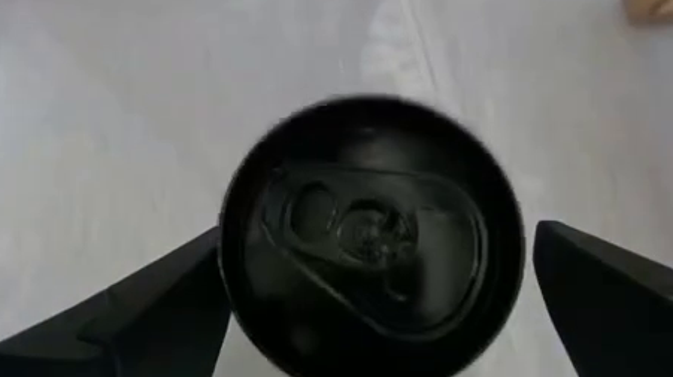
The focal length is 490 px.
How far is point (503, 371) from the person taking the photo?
0.734 feet

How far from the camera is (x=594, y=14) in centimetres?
27.6

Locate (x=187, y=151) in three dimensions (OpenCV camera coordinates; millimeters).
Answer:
(-80, -20, 259)

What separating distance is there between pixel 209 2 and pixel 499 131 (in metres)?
0.185

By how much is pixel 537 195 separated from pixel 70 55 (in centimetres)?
27.2

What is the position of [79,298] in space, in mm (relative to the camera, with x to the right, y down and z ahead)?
(-126, 54, 239)

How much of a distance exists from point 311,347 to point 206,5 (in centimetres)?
25.1

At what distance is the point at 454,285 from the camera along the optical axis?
91mm

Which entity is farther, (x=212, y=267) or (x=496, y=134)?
(x=496, y=134)

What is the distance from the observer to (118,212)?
25.1 centimetres

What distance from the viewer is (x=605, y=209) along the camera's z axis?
0.244 metres

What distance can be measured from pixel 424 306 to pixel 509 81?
209 mm

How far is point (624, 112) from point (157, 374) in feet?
0.883

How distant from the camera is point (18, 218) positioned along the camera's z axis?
9.90 inches

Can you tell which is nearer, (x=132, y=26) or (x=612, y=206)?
(x=612, y=206)

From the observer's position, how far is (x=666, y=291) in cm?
7.2

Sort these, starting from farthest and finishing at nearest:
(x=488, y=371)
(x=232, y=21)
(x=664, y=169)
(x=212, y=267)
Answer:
1. (x=232, y=21)
2. (x=664, y=169)
3. (x=488, y=371)
4. (x=212, y=267)

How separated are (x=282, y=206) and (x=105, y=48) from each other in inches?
9.42

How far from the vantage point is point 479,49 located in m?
0.272

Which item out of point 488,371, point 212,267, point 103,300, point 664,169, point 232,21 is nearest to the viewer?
point 103,300

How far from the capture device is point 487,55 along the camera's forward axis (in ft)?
0.887

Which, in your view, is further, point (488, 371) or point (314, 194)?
point (488, 371)

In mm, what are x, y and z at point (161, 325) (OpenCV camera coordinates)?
(-26, 21, 73)
